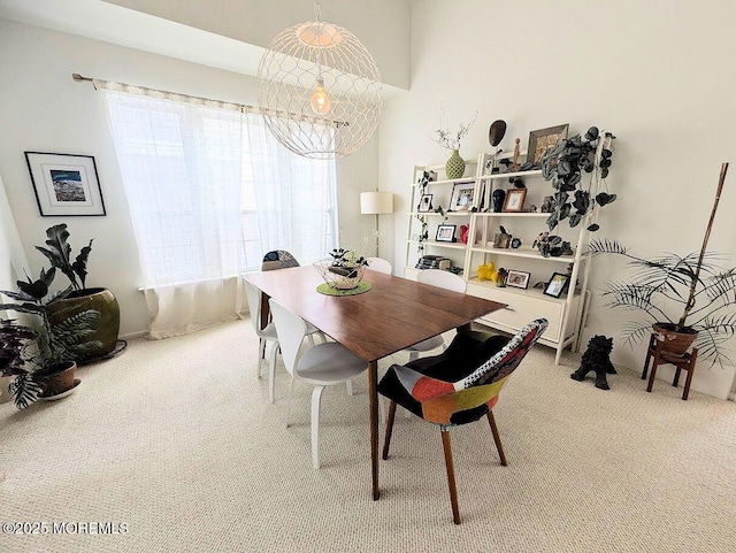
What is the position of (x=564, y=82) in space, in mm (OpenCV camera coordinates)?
(1593, -1579, 2373)

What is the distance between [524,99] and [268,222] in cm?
287

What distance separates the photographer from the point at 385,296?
187 centimetres

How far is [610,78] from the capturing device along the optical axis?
216 centimetres

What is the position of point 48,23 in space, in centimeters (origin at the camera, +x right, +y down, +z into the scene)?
(-239, -189, 219)

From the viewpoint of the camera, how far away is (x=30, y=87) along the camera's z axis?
2238mm

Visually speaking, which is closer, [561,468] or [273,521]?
[273,521]

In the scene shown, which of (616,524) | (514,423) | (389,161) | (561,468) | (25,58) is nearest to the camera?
(616,524)

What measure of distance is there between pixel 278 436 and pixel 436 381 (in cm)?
109

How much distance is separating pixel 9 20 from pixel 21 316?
7.19 ft

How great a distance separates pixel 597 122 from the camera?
7.41ft

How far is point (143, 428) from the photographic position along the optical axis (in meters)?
1.75

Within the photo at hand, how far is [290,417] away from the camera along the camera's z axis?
181 centimetres

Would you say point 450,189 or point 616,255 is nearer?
point 616,255

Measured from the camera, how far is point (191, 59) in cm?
275

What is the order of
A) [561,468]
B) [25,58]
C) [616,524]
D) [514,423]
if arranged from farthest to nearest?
[25,58]
[514,423]
[561,468]
[616,524]

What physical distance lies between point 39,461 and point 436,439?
2.10m

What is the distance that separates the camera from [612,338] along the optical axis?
231 centimetres

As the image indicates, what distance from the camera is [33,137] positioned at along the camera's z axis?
230 centimetres

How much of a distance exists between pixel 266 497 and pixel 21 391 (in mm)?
1713

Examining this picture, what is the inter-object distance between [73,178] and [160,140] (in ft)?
2.47

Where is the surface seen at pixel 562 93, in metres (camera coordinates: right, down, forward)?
(1.60, -1.50, 2.40)
